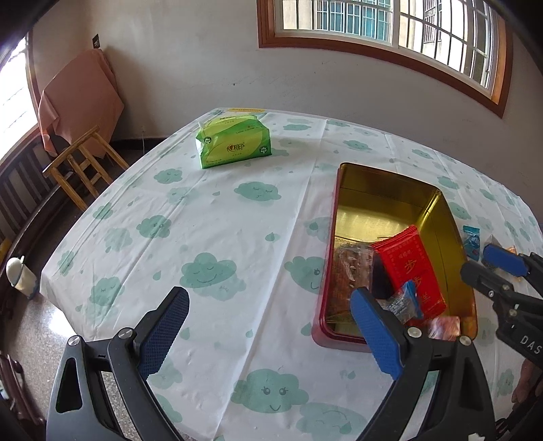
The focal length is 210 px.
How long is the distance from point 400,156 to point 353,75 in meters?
0.80

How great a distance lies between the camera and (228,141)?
33.9cm

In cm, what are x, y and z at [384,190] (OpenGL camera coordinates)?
(17.4, 6.1, -28.2)

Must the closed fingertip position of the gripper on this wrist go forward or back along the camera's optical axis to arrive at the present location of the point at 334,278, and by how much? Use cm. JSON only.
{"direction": "forward", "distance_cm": 5.0}

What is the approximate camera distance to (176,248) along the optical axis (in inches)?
9.80

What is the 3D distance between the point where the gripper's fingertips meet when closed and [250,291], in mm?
88

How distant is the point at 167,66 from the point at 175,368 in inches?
70.22

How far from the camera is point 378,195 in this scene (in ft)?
0.95

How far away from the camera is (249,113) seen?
1.818 ft

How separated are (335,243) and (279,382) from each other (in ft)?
0.55

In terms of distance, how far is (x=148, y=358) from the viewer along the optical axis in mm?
60

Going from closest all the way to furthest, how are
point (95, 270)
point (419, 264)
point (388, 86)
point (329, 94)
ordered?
point (419, 264), point (95, 270), point (388, 86), point (329, 94)

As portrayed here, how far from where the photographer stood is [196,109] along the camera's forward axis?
1304mm

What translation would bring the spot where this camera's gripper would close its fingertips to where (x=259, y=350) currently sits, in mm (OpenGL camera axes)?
(-9, -76, -41)

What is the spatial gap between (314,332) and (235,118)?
1.201ft

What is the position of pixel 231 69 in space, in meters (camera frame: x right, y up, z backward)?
(-0.245, 1.017, -1.014)

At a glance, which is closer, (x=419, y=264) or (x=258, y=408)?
(x=258, y=408)

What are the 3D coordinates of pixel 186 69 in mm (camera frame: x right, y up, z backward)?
(-593, 1151, -1069)

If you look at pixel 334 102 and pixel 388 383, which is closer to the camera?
pixel 388 383

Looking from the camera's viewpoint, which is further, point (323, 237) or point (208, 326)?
point (323, 237)

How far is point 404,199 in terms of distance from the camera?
0.28 metres

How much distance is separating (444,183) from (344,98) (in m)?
0.88

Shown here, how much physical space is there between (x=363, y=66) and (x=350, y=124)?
2.230ft

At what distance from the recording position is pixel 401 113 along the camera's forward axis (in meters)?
0.86

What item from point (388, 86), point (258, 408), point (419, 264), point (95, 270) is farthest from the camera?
point (388, 86)

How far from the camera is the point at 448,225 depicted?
0.688 ft

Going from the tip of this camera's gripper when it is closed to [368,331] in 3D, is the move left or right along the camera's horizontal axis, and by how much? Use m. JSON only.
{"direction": "right", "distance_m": 0.047}
